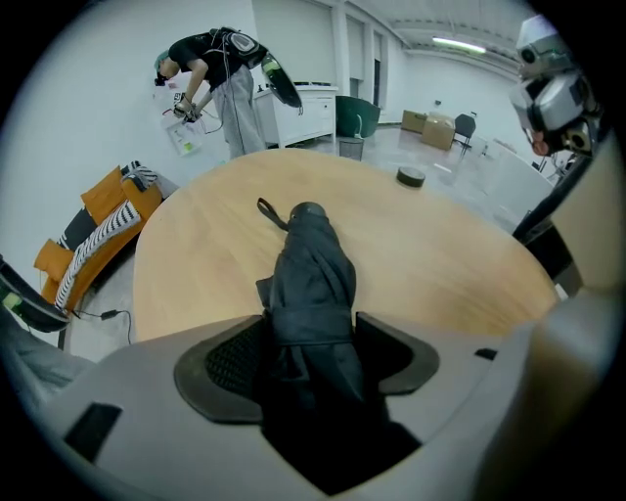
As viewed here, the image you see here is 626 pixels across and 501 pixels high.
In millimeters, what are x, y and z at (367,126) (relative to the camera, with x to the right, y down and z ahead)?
(885, -1894, 1876)

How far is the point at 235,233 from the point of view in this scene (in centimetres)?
18.9

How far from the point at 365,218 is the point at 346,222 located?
0.089ft

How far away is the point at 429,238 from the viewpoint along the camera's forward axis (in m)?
0.159

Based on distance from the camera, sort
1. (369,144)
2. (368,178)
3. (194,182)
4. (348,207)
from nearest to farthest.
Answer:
(348,207), (368,178), (194,182), (369,144)

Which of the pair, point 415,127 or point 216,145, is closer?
point 216,145

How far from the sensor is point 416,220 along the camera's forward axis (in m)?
0.180

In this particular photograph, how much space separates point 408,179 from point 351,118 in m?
2.315

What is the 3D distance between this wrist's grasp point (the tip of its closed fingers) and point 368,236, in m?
0.107

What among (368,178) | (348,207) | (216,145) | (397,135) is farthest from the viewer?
(397,135)

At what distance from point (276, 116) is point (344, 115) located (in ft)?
3.853

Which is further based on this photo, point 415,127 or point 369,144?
point 415,127

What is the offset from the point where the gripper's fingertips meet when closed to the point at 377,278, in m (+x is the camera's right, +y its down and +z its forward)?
(0.056, -0.022, 0.026)

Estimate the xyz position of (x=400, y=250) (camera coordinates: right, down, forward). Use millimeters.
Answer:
(101, 6, 152)

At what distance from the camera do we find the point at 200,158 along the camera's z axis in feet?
3.462

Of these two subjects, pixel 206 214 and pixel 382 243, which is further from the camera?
pixel 206 214

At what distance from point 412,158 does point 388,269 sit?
6.908 feet

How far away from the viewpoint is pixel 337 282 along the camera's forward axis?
0.349 feet

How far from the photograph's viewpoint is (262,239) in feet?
0.586

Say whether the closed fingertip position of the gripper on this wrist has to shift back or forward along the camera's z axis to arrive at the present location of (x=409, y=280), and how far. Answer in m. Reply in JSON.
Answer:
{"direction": "forward", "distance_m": 0.020}

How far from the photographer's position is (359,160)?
1176mm

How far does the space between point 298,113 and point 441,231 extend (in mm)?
1866

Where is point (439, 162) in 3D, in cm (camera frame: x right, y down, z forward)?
(170.2, -110.6, 143.2)

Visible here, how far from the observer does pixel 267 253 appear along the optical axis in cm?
16.4

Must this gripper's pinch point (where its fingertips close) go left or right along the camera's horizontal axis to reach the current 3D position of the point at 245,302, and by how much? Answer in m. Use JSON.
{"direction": "left", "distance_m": 0.070}

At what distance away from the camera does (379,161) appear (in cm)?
135.2

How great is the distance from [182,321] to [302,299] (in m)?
0.135
